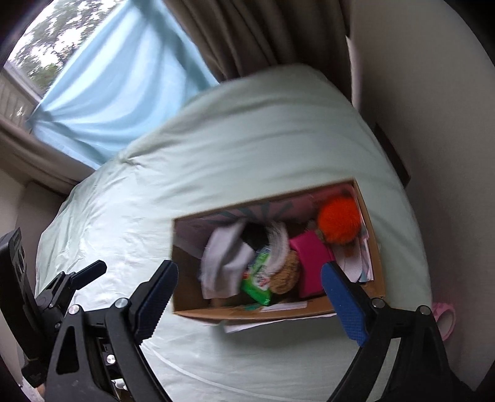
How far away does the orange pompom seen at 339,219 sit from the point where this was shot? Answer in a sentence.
It's 257 mm away.
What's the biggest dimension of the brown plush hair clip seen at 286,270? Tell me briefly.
61 mm.
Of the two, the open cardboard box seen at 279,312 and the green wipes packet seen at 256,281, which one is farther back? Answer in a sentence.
It would be the green wipes packet.
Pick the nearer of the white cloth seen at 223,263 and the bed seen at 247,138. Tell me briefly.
the white cloth
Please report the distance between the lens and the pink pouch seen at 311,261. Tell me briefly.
Maybe 271 mm.
